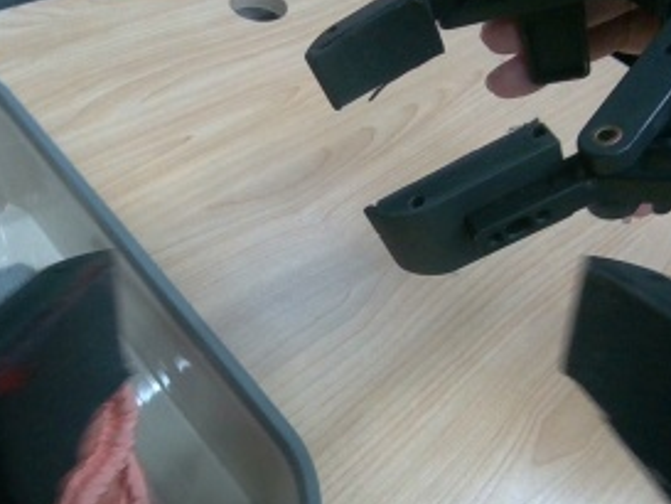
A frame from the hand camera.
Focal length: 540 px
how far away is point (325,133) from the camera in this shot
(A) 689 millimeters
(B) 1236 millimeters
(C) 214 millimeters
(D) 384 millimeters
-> (D) 384 millimeters
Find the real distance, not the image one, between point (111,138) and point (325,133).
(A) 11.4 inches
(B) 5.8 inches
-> (B) 5.8 inches
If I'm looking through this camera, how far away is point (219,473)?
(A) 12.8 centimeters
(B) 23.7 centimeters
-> (B) 23.7 centimeters
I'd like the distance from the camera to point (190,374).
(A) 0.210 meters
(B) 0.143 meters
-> (A) 0.210 meters
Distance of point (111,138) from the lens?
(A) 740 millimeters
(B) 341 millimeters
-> (B) 341 millimeters
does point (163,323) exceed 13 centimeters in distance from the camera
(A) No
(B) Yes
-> (B) Yes
